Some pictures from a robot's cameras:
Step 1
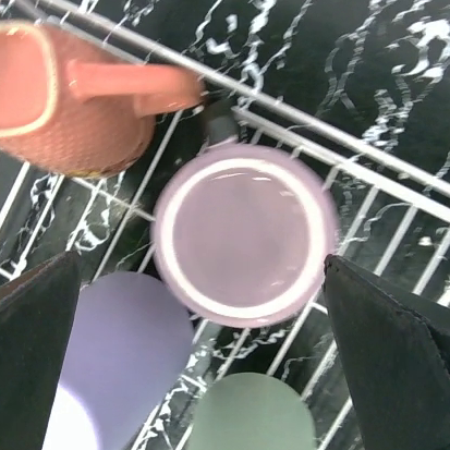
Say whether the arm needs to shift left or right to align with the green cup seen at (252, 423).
right
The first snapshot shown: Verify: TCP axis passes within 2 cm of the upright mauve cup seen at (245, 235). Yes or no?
no
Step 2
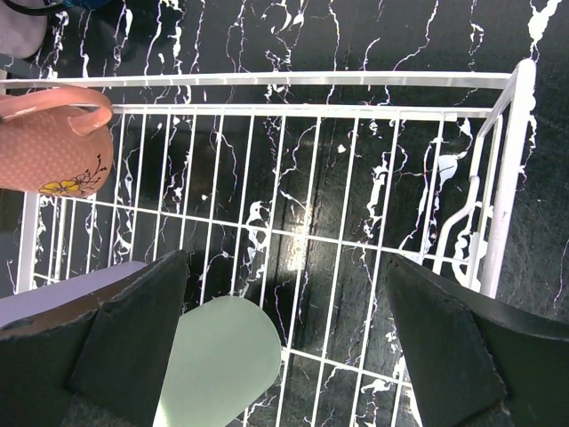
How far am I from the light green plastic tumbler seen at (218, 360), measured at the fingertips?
approx. 8.8 cm
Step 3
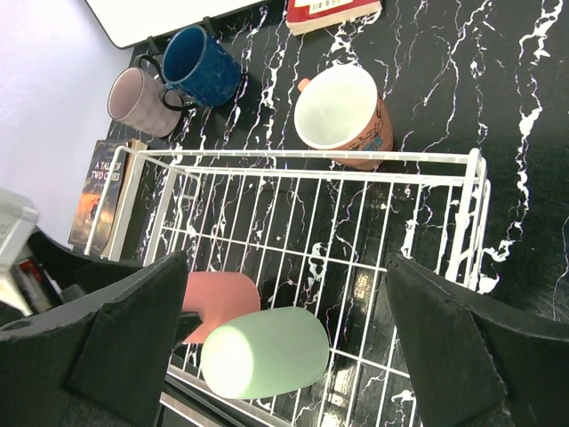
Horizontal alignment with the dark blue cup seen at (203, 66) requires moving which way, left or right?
left
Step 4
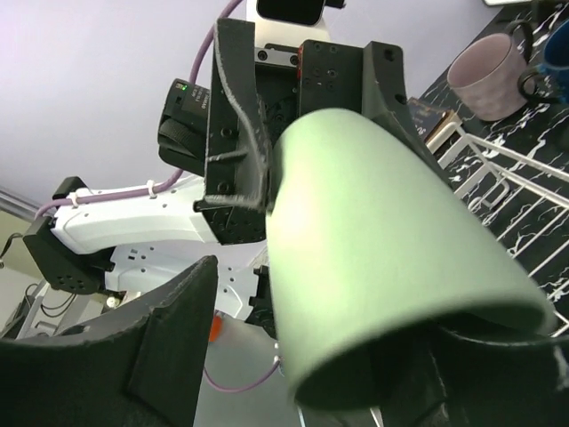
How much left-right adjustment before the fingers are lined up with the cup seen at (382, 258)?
2.4 cm to the right
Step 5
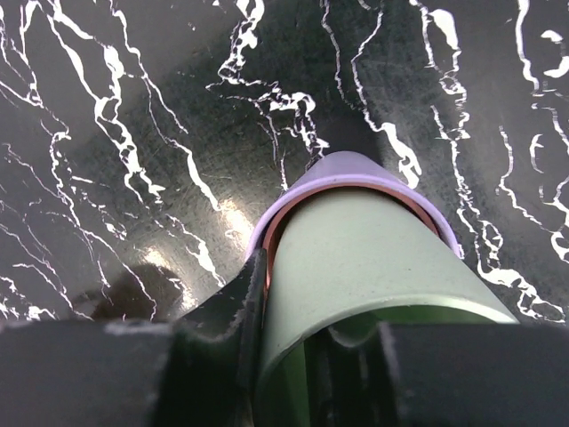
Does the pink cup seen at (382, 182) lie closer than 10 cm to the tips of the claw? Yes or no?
yes
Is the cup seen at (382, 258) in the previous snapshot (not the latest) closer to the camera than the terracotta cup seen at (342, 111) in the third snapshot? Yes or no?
yes
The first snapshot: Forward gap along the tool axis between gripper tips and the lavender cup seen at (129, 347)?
approx. 0.6 cm
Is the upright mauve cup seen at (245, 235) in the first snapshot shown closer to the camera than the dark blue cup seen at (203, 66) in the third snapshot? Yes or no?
yes
